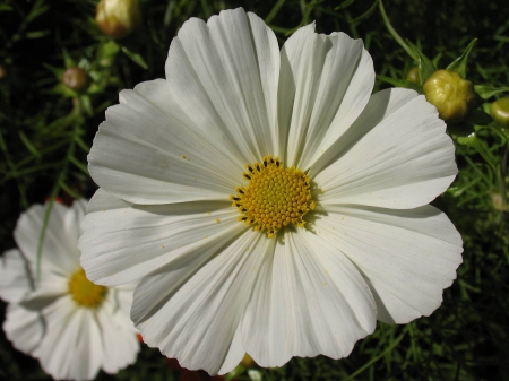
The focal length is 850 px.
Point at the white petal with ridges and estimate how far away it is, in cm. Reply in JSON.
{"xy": [146, 234], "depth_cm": 17.1}
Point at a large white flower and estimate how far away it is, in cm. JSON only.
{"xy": [286, 199], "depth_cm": 17.4}
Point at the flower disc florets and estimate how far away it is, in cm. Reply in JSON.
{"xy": [274, 196], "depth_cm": 17.6}
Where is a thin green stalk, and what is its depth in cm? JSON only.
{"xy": [53, 197], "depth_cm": 20.7}
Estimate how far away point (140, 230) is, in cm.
17.0
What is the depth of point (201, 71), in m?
0.17
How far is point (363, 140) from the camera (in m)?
0.17
